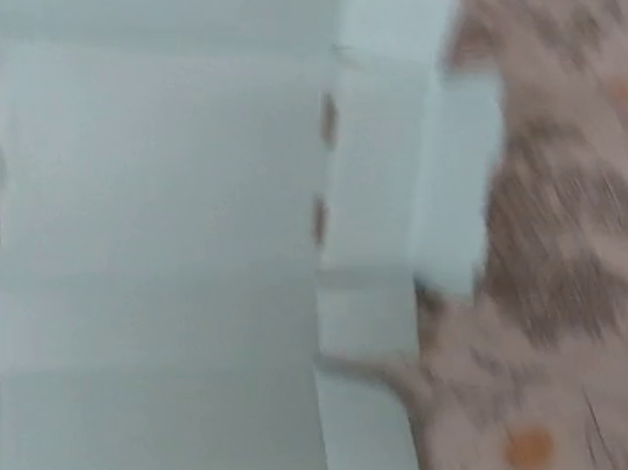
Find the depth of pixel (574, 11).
around 43.6 cm
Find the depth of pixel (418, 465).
around 29.9 cm
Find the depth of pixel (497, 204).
around 36.9 cm
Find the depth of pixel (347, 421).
around 31.5 cm
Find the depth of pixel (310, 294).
around 32.1 cm
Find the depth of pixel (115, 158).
around 27.6 cm
